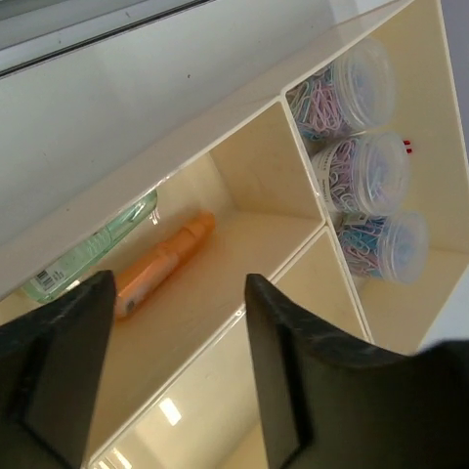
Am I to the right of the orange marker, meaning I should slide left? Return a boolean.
True

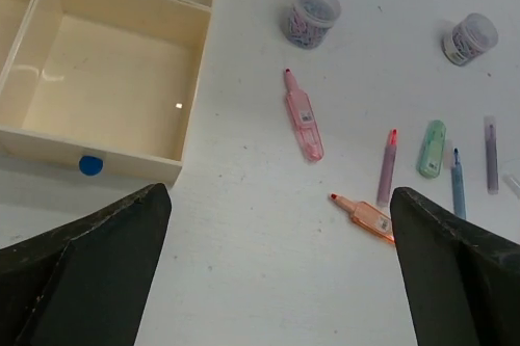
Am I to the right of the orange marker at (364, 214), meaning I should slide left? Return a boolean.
False

